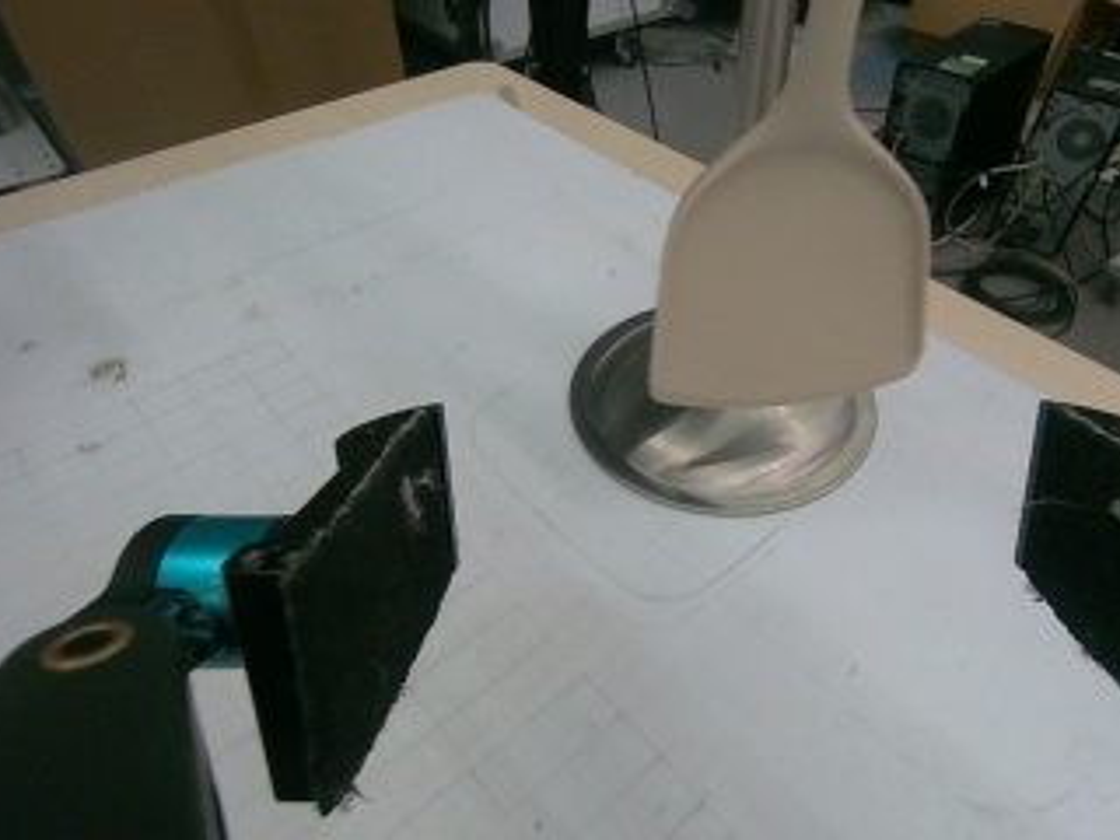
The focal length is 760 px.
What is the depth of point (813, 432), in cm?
34.3
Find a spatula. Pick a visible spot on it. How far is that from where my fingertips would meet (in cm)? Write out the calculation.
Where the fingertips would meet: at (717, 463), depth ≈ 11.2 cm
Spatula: at (789, 323), depth ≈ 22.5 cm
Forward = object depth - fingertip depth = 22.5 - 11.2 = 11.3 cm
Right of the fingertips ≈ 3.0 cm
Down from the fingertips ≈ -3.5 cm
Distance = sqrt(forward^2 + right^2 + down^2) = sqrt(11.3^2 + 3.0^2 + (-3.5)^2) = 12.2 cm
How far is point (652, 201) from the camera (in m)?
0.505
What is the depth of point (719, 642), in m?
0.278
